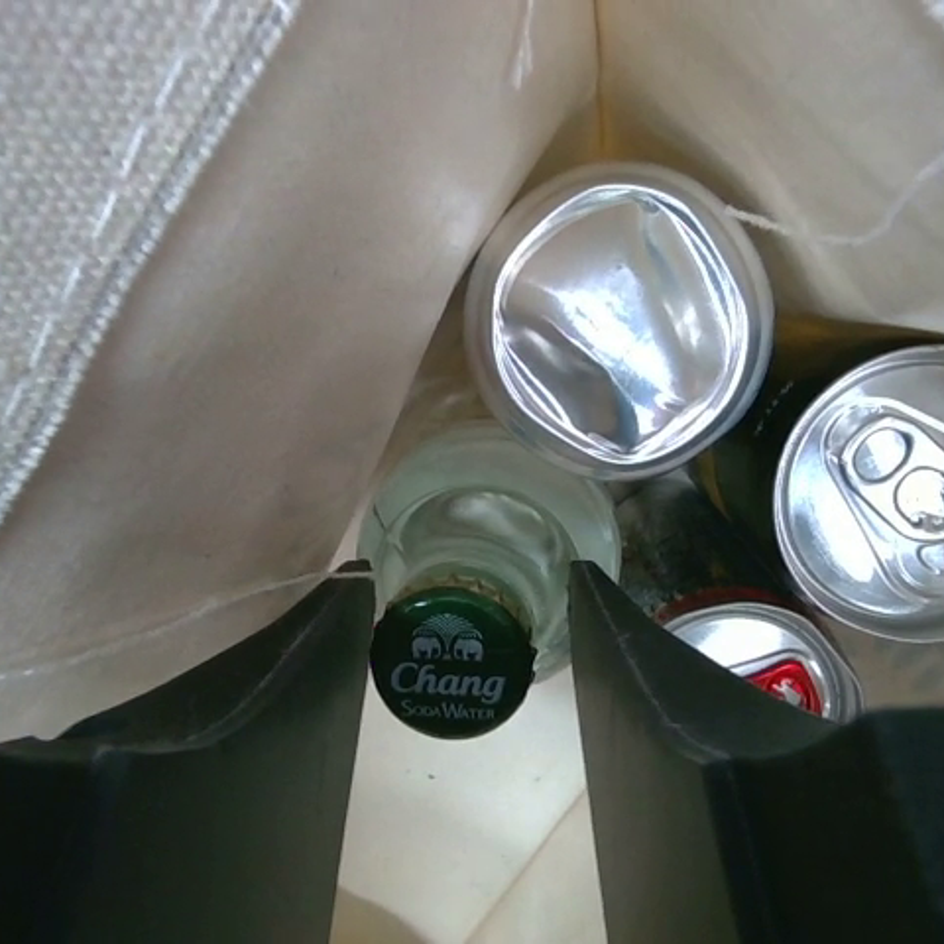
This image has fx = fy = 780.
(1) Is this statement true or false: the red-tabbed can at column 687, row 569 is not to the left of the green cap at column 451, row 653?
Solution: True.
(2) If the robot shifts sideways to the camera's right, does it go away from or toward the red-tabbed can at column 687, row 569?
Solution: Toward.
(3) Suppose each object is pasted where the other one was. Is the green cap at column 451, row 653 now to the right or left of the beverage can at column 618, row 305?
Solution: Right.
